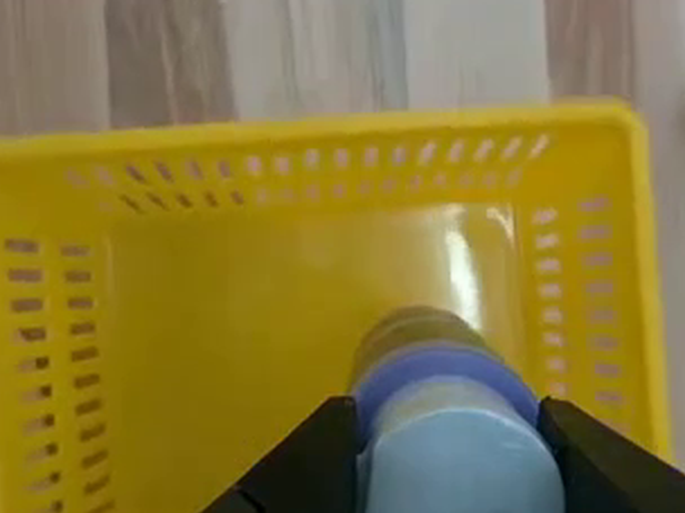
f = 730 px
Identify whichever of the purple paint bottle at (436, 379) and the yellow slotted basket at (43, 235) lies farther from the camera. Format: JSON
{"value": "yellow slotted basket"}
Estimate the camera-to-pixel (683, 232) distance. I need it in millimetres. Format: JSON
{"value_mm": 224}
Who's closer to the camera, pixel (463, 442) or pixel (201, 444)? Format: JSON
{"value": "pixel (463, 442)"}
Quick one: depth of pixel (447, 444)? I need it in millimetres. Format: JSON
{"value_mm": 87}
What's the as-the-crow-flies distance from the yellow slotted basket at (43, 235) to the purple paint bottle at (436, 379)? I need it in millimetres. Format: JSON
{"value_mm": 120}
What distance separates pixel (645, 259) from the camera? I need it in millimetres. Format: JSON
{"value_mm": 165}
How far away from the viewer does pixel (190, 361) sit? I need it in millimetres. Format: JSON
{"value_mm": 213}
